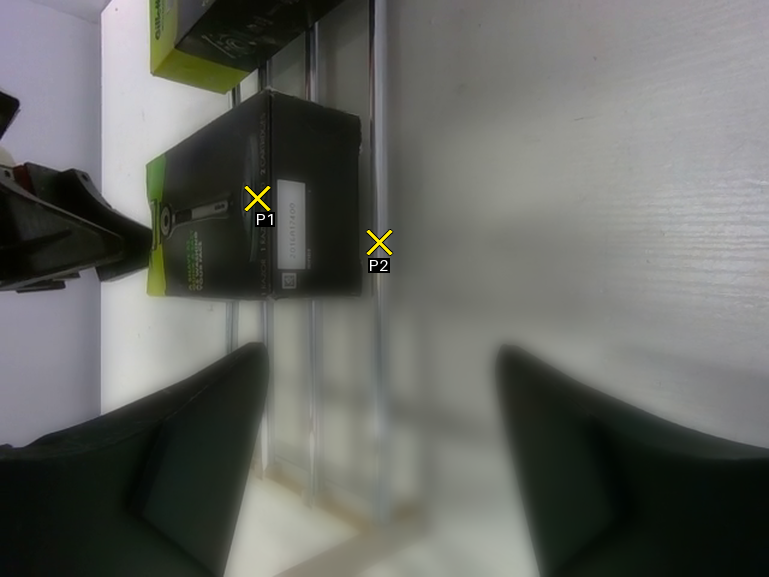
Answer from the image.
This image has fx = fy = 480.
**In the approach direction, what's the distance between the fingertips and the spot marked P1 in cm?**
9 cm.

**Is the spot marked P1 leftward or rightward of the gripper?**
Left.

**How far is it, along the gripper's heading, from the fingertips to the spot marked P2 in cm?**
9 cm.

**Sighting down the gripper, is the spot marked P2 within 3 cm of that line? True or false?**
False.

